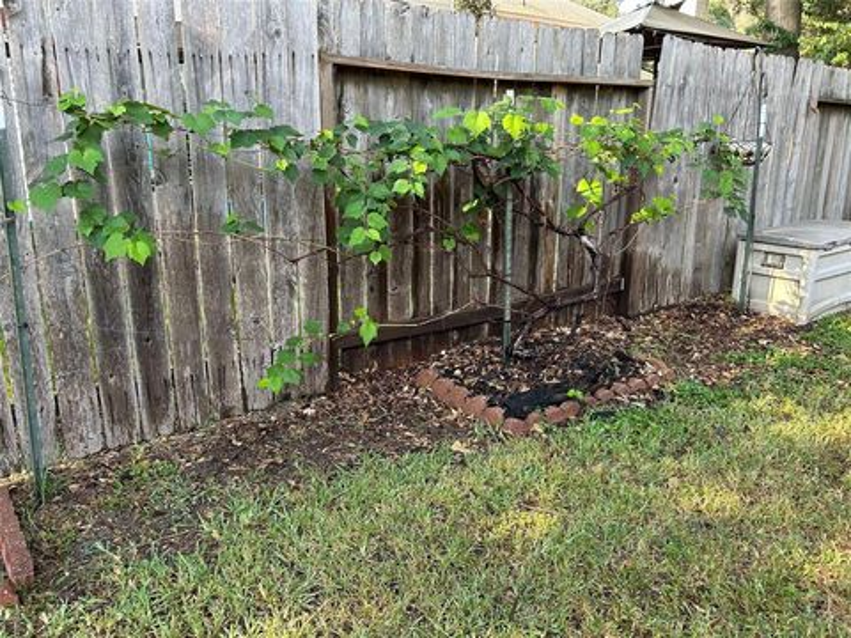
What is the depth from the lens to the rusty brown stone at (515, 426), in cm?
309.4
